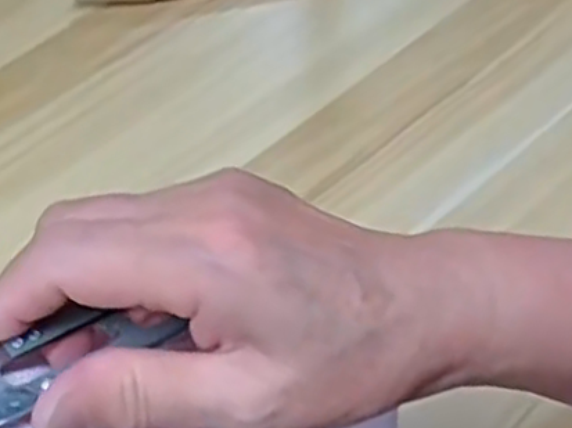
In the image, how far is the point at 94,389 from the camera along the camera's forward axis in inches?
8.78

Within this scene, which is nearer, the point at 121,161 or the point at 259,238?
the point at 259,238

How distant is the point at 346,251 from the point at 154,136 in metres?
0.281

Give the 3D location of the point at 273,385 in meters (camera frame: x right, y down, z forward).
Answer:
(-0.003, 0.042, 0.227)

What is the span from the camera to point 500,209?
0.500 meters

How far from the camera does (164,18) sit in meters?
0.533

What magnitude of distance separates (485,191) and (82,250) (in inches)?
12.66

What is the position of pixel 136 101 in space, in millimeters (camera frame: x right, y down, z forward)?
(-81, -61, 509)

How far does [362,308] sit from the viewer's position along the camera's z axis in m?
0.233

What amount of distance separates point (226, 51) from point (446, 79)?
0.125m

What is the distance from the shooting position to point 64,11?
0.533 meters

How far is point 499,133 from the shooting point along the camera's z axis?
51.5 cm

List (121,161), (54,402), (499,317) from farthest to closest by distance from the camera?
(121,161), (499,317), (54,402)

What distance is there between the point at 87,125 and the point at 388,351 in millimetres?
300

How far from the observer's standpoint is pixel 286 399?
228 mm

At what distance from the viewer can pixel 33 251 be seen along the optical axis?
228mm

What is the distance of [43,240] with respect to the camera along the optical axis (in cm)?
22.7

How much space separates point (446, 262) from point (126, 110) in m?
0.288

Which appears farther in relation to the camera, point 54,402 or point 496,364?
point 496,364

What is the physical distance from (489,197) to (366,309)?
0.934 ft

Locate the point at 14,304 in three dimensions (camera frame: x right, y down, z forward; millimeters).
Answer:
(-66, 22, 226)

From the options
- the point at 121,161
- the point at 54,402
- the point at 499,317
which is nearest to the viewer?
the point at 54,402
